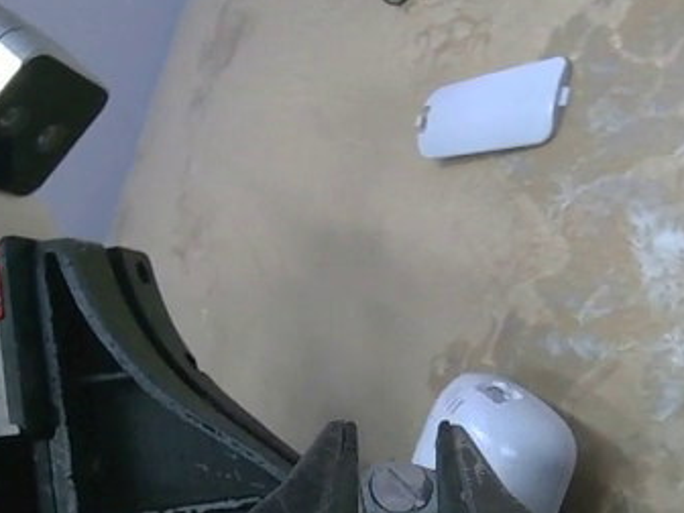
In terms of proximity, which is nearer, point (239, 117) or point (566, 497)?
point (566, 497)

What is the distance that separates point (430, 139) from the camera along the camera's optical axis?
27.6 cm

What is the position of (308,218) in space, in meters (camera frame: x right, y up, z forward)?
(-0.014, 0.016, 0.363)

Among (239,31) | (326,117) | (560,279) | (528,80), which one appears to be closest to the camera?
(560,279)

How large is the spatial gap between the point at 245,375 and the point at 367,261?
10.0cm

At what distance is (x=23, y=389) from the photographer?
7.99 inches

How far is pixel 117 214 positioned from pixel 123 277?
47.0 cm

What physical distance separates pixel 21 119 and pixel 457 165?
5.26 inches

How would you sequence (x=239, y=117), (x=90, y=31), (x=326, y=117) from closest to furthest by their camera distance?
1. (x=326, y=117)
2. (x=239, y=117)
3. (x=90, y=31)

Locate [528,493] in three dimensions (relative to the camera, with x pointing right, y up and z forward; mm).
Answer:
(41, -52, 169)

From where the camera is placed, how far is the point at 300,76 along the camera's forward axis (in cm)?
42.4

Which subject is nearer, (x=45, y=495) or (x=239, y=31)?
(x=45, y=495)

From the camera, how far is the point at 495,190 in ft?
0.82

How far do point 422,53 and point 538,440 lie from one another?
0.19 m

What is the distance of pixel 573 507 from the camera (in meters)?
0.18

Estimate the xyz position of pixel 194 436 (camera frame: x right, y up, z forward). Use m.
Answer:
(-0.039, -0.048, 0.213)

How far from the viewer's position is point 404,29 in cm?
33.7

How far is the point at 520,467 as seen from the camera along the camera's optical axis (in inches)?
6.66

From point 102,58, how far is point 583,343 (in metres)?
0.59

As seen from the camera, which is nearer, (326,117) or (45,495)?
(45,495)

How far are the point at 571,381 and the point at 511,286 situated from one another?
1.59 inches

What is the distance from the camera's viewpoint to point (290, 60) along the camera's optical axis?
0.44m

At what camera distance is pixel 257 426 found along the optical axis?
22.9 cm
